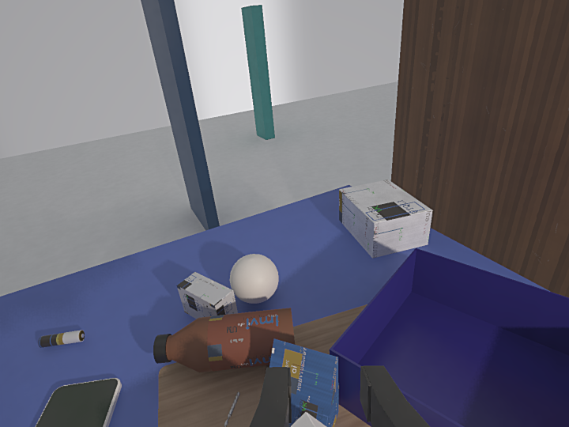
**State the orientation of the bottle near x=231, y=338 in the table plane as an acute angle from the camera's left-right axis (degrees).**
4 deg

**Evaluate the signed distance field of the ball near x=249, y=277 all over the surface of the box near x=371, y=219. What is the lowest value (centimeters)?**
16 centimeters

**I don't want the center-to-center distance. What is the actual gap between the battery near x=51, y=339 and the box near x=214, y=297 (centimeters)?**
13 centimeters

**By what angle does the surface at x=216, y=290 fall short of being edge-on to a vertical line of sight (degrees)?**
90 deg

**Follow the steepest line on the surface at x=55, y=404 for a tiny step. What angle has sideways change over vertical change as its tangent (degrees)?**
90 deg

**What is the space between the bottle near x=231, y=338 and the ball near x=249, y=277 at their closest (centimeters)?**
4 centimeters

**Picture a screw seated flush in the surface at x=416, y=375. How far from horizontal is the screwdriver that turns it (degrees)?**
90 deg

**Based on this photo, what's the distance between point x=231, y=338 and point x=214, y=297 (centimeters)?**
7 centimeters

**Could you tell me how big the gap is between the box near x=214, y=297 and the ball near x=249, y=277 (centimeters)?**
1 centimeter

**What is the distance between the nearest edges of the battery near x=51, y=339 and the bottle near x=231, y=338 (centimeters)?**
12 centimeters

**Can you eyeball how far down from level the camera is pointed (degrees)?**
29 deg

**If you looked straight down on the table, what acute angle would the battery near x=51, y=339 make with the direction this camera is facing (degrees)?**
86 deg

